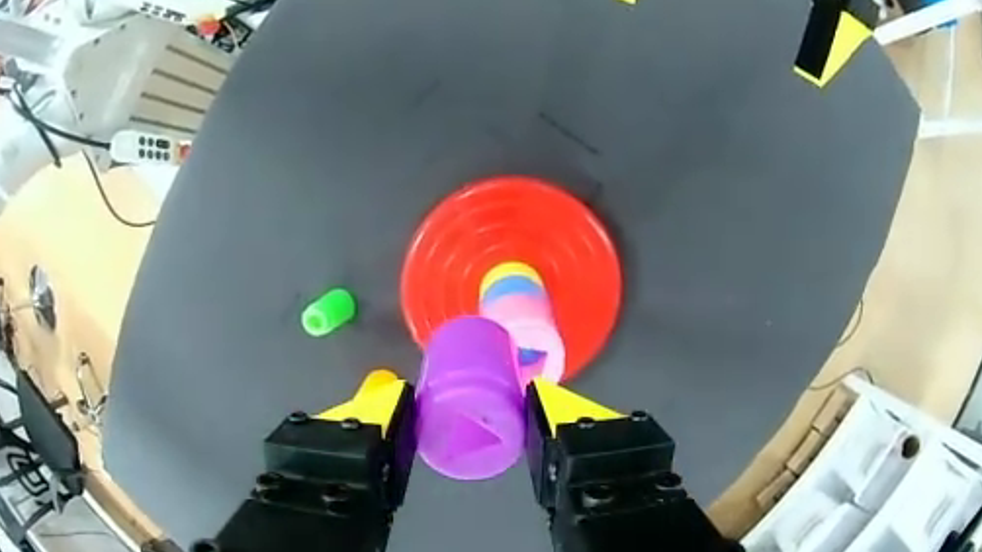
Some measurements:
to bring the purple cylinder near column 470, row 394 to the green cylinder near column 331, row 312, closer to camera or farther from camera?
farther

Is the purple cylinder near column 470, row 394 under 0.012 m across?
No.

